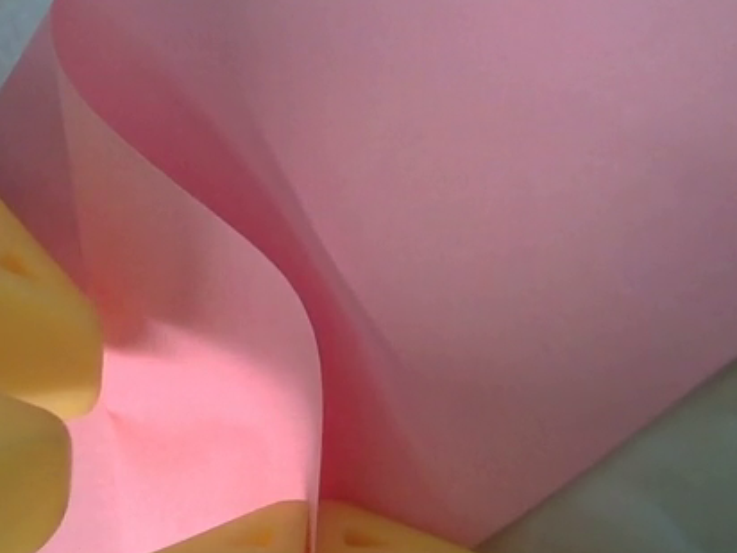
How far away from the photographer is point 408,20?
0.243 feet

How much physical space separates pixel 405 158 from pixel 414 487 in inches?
1.53

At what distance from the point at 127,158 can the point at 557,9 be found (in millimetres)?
65

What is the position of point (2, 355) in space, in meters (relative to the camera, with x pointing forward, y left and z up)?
(0.081, 0.044, -0.010)

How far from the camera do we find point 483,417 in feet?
0.257

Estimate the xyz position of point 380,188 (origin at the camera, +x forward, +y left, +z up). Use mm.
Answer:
(80, -1, 10)

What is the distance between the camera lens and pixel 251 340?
9.6cm

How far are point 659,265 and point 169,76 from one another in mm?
67

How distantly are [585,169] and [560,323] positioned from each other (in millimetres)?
15

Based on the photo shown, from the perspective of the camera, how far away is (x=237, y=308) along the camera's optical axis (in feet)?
0.315

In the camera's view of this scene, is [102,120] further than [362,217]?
Yes

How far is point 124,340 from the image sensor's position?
112 millimetres

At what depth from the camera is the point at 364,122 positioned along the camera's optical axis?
0.261 feet

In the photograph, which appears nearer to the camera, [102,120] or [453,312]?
[453,312]

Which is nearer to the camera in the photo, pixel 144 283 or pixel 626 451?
pixel 626 451

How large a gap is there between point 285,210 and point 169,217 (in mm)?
22

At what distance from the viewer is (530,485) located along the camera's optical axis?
0.077 m

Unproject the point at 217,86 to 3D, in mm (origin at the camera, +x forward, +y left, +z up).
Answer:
(91, 20, 25)

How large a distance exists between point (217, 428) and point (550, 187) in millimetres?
61

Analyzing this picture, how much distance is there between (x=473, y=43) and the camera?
0.071m

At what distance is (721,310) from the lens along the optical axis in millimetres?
64
